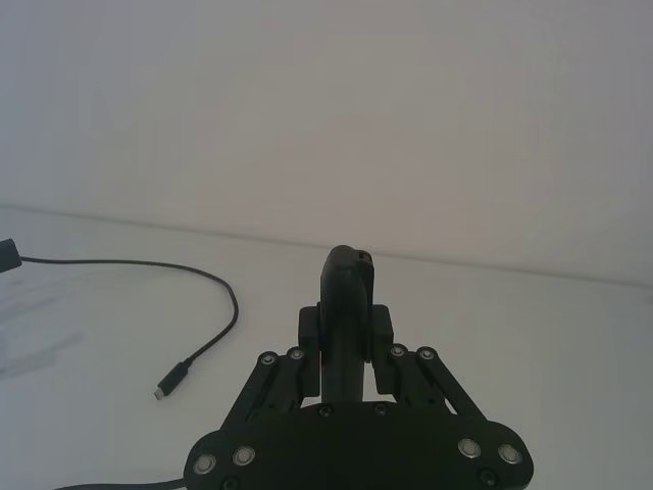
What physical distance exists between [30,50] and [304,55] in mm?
358

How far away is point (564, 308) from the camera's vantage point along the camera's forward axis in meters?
0.418

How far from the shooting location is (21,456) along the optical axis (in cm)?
26.5

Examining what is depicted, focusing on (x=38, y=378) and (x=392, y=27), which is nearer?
(x=38, y=378)

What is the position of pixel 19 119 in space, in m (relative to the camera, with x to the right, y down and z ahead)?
(-0.436, -0.177, 0.560)

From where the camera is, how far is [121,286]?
42.8 cm

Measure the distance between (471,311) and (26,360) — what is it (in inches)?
16.06

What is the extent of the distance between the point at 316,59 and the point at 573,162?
0.321 meters

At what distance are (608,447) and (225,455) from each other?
1.005ft

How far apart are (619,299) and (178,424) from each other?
45.7 cm

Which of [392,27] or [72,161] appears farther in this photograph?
[72,161]

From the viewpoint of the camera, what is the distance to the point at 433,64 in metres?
0.440

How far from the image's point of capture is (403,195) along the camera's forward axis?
1.711ft

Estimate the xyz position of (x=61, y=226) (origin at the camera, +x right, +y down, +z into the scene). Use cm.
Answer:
(-37.6, -2.7, 56.0)

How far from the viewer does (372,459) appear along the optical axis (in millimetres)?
97

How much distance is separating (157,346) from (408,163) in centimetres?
34.8

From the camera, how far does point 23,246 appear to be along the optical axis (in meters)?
0.502

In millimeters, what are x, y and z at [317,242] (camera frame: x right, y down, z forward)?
(-15, -4, 574)

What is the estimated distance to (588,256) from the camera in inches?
20.11

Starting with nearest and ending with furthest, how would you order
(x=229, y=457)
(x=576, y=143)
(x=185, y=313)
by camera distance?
(x=229, y=457)
(x=185, y=313)
(x=576, y=143)

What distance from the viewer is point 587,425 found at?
30.0 cm

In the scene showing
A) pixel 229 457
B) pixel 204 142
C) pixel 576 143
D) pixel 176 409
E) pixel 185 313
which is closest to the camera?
pixel 229 457

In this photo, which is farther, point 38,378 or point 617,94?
point 617,94
